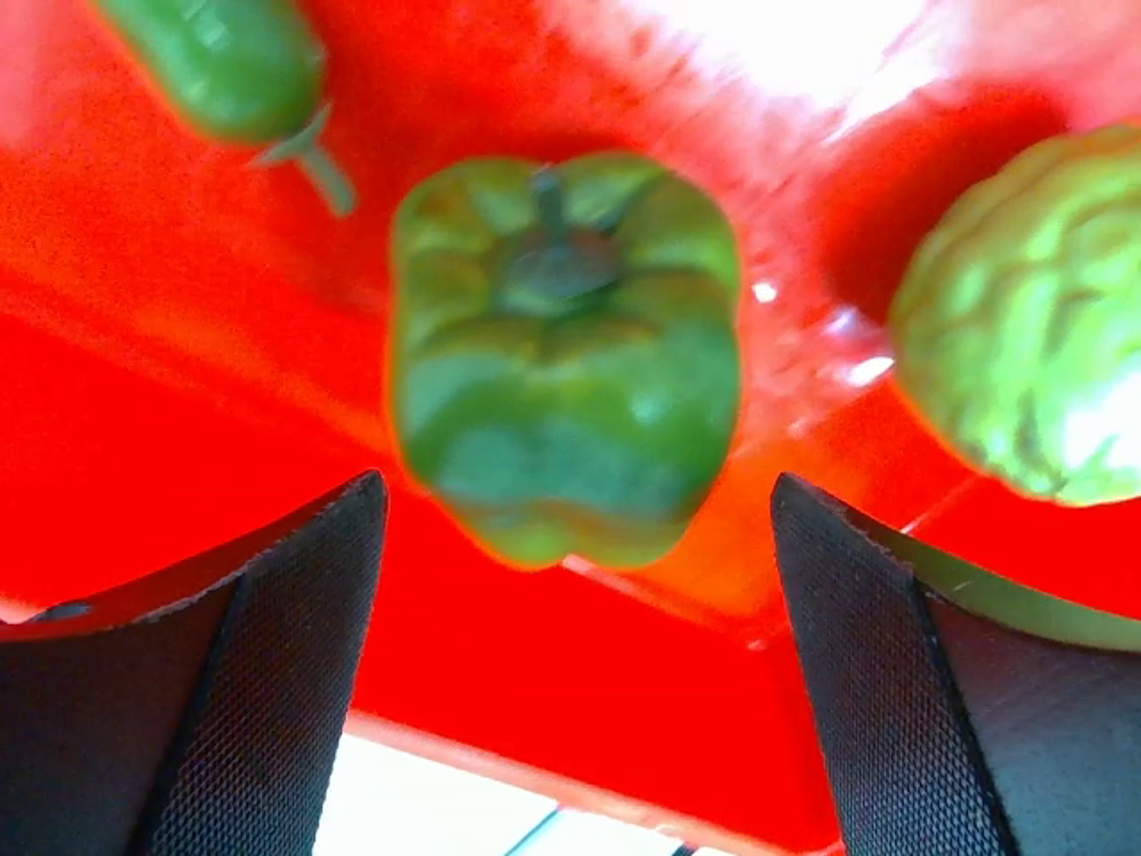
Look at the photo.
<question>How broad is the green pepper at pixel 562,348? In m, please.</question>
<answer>approx. 0.067 m</answer>
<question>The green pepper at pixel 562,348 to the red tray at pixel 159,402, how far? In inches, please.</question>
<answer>approx. 4.9 in</answer>
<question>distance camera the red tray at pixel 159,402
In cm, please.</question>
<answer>approx. 18.5 cm</answer>
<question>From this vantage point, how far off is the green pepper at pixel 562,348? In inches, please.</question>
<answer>approx. 4.9 in</answer>
